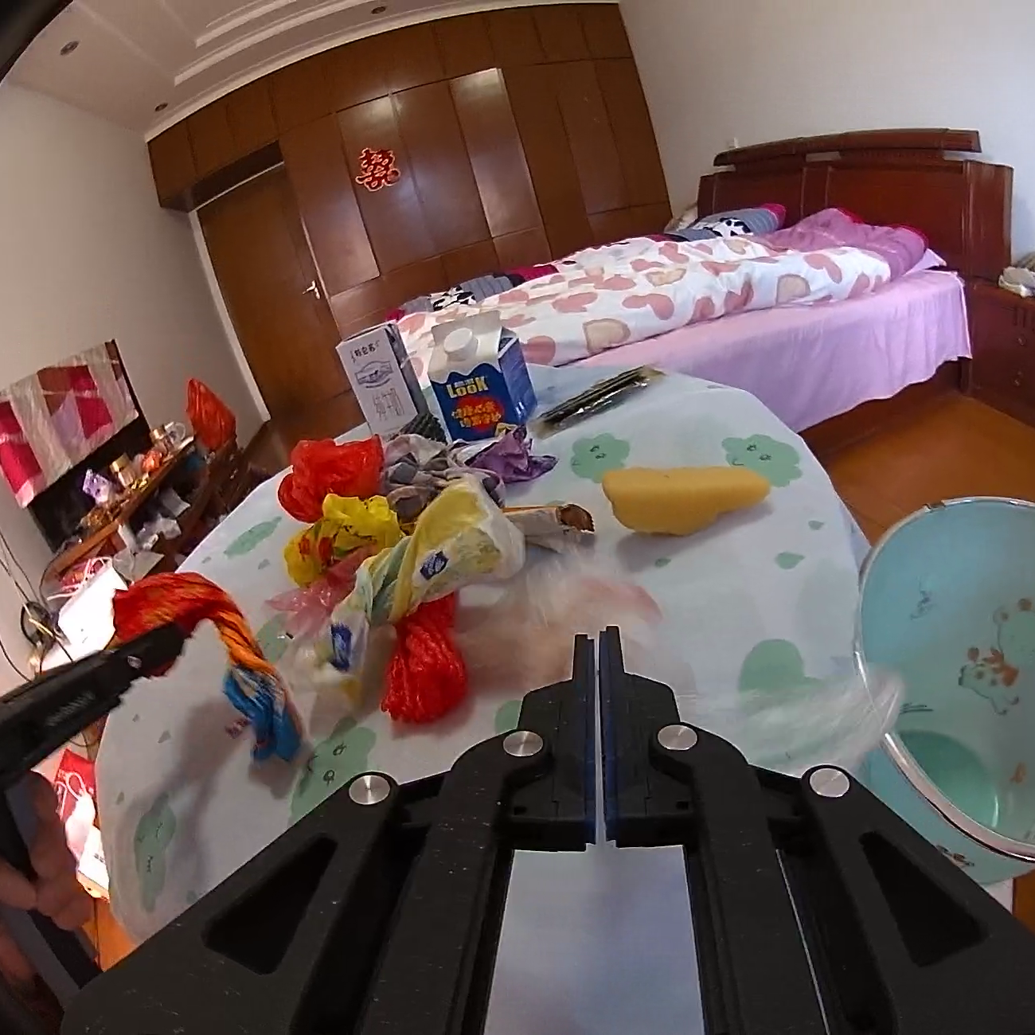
How far should the jaws open to grab the yellow sponge located at <682, 494>, in centimeters? Spell it out. Answer: four centimetres
Straight-line distance, the red plastic bag located at <332, 474> to the yellow bag located at <340, 538>, in centimeters? Spell it out. Answer: four centimetres
I'm wondering how far the pale twisted bag located at <435, 558> is from the dark flat wrapper located at <603, 395>. (Unit: centimeters) Spell it out. Answer: twenty-six centimetres
how far apart the bed located at <754, 319> and the yellow sponge located at <682, 494>
(Unit: centimeters) Spell it out. Answer: one hundred six centimetres
